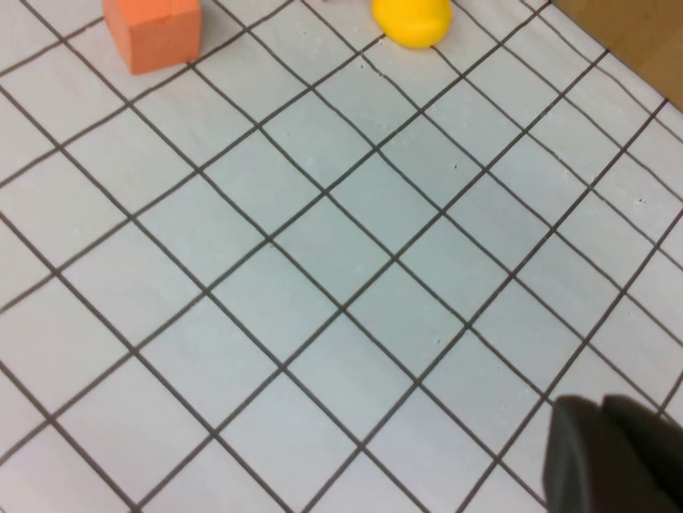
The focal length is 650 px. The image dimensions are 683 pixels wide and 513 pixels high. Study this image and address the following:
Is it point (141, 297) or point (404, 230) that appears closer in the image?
point (141, 297)

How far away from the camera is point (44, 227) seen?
11.22 inches

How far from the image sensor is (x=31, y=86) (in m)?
0.310

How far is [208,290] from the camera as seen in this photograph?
291mm

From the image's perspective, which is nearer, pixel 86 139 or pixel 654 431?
pixel 654 431

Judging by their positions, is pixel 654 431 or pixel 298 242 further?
pixel 298 242

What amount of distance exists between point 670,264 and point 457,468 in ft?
0.573

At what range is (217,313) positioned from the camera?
0.945ft

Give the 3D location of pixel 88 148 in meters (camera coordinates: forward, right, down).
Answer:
(0.305, -0.117, -0.058)

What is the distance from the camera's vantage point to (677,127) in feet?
1.324

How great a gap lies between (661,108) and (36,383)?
1.252 feet

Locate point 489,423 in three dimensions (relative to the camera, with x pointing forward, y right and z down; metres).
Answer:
(0.298, 0.069, 0.070)

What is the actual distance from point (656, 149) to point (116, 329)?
32.3 cm

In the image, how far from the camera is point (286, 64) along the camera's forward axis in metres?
0.351

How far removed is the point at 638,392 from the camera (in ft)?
1.058

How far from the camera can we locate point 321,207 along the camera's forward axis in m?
0.322

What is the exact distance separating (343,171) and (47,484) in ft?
0.634
